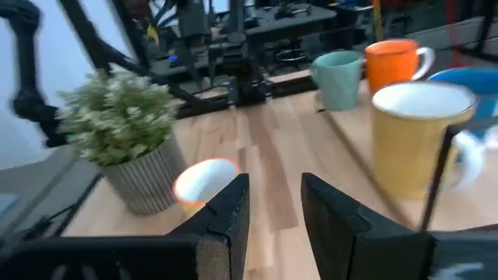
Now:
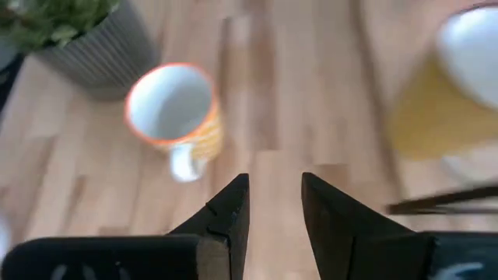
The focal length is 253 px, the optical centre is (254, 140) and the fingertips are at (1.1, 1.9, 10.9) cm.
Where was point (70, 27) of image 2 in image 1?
[141, 146]
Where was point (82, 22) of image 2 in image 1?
[149, 142]
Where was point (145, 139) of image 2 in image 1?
[190, 201]
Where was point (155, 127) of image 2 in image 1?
[196, 199]
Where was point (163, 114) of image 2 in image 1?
[201, 194]
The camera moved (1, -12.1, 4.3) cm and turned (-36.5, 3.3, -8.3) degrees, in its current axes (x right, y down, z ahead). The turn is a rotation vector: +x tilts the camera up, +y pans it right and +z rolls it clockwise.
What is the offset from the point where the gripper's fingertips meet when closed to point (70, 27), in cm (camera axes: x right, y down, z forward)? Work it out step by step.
Match in image 1: (141, 146)
Lens distortion: small
Without the rotation = (141, 146) rotated by (36.5, -3.3, 8.3) degrees = (105, -66)
Shift in y = -66 − 27 = -93 px
Pixels from centre = -66 − 140 = -206 px
Depth = (focal length × move down − pixels from centre × move ahead) ÷ shift = (253 × (-12.1) − (-206) × 4.3) ÷ (-93) = (-3061.3 − (-885.8)) ÷ (-93) = -2175.5 ÷ (-93) = 23.4 cm
Right of the camera ≈ -17.3 cm
Down from the camera ≈ -10.5 cm
From the fingertips = (right, down, depth) − fingertips = (-17.3, -10.5, 23.4) − (1.1, 1.9, 10.9) = (-18.4, -12.4, 12.5) cm
Between the fingers? no
